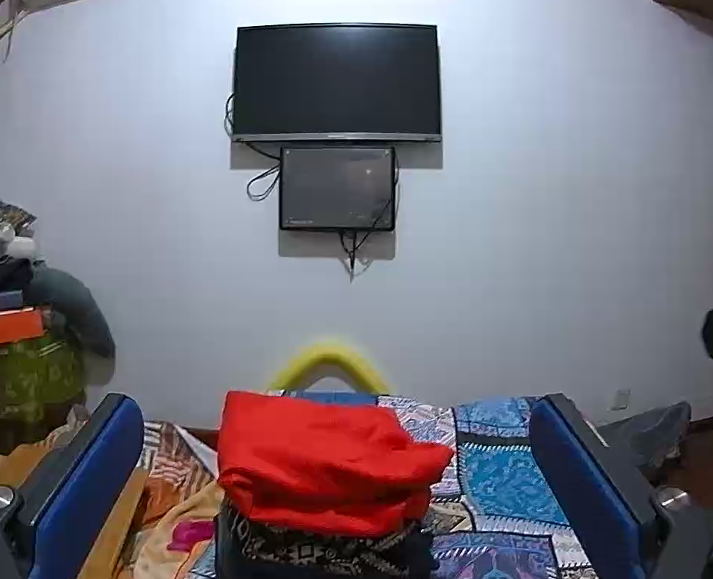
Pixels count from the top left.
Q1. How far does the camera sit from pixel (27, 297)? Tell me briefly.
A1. Pixel (27, 297) sits 1.28 meters from the camera.

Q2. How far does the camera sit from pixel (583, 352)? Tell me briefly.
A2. Pixel (583, 352) sits 1.74 meters from the camera.

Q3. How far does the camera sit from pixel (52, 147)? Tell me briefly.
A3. Pixel (52, 147) sits 1.54 meters from the camera.

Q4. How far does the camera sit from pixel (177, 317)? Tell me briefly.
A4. Pixel (177, 317) sits 1.66 meters from the camera.

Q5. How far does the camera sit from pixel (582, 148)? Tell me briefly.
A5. Pixel (582, 148) sits 1.62 meters from the camera.

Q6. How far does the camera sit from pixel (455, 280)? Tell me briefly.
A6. Pixel (455, 280) sits 1.68 meters from the camera.

